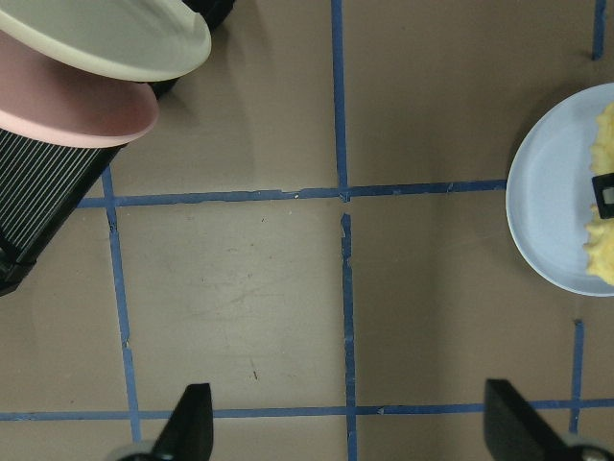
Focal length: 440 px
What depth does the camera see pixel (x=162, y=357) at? 48.6 centimeters
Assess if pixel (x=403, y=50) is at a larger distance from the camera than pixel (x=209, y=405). yep
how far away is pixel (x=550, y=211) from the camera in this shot 44.0 centimeters
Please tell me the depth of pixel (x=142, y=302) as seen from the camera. 47.6 centimeters
